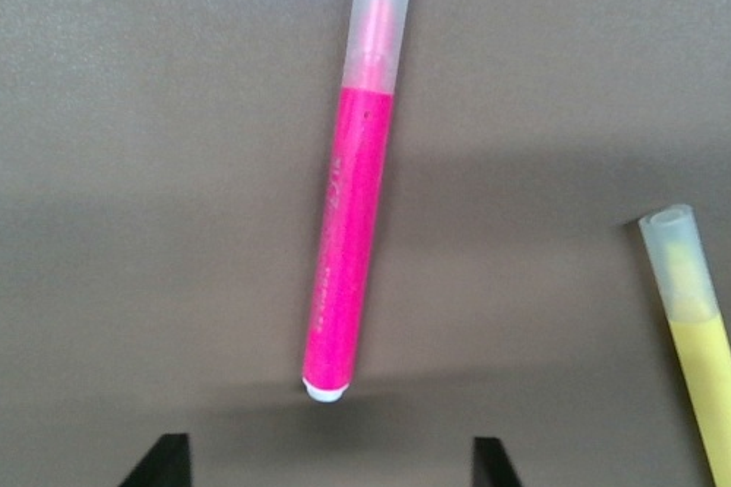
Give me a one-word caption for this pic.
Markers
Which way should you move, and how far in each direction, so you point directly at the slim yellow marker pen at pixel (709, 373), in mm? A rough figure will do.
120 to the right, 18 up
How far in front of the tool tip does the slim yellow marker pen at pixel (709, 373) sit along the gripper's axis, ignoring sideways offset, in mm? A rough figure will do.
19
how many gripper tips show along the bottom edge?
Two dark tips
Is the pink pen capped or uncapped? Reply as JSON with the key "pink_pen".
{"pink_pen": "capped"}
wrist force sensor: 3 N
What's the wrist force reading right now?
The wrist force sensor reads 3 N.
